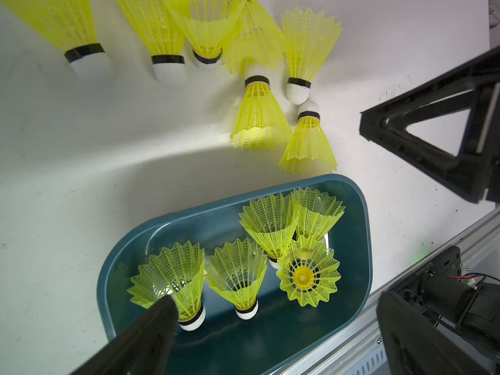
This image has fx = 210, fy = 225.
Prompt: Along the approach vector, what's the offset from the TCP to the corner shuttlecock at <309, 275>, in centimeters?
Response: 10.0cm

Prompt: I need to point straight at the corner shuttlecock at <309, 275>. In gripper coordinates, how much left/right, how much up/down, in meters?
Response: 0.032m right, then 0.097m down

